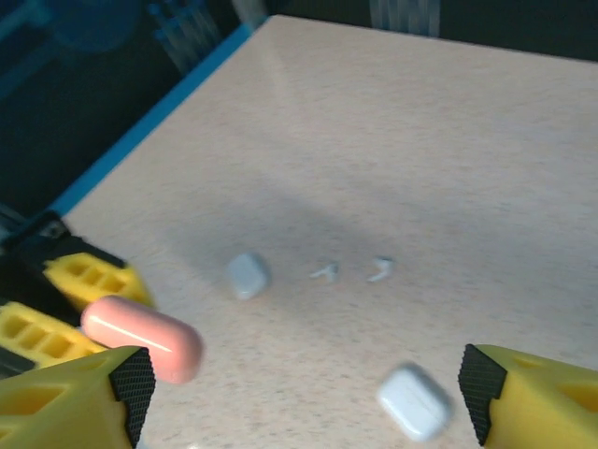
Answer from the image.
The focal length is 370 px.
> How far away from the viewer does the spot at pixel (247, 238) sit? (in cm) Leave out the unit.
49.8
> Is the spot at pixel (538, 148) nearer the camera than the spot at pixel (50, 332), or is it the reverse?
spot at pixel (50, 332)
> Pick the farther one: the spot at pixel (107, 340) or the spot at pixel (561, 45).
spot at pixel (561, 45)
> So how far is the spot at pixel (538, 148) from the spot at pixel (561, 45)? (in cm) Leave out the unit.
17.0
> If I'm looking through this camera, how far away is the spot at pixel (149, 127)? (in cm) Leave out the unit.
72.9
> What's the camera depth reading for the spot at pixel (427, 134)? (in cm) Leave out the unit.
49.9
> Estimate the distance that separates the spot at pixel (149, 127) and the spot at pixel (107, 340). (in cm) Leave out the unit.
64.9
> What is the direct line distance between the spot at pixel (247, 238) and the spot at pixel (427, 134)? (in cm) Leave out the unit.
28.4
